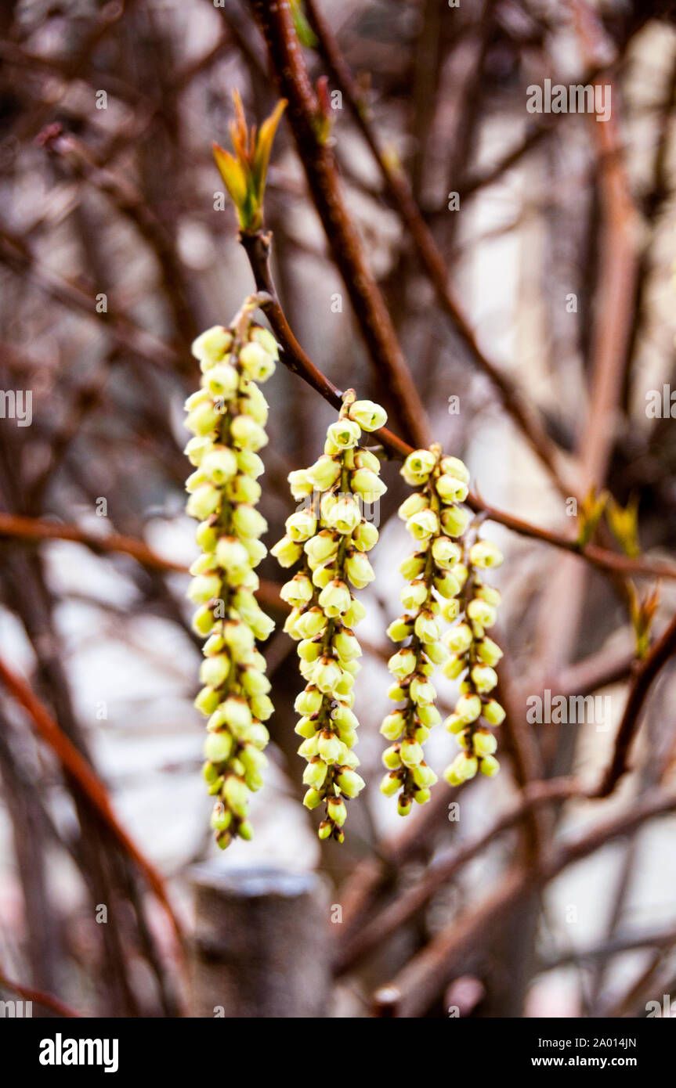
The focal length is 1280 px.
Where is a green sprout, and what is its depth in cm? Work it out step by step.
Position in the image: (248, 163)
Opposite edges: (239, 92), (243, 229)
Size in the image = √((243 − 239)² + (229 − 92)²) = 137 px
Physical size ≈ 2.3 cm
Depth = focal length × physical size / size in the image = 1280 × 2.3 / 137 = 21.5 cm
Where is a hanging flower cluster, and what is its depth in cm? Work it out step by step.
Position in the image: (229, 560)
Opposite edges: (229, 842), (246, 303)
Size in the image = √((246 − 229)² + (842 − 303)²) = 539 px
Physical size ≈ 8.6 cm
Depth = focal length × physical size / size in the image = 1280 × 8.6 / 539 = 20.4 cm
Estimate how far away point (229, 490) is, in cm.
20.4
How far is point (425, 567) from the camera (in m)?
0.222
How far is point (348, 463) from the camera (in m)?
0.213
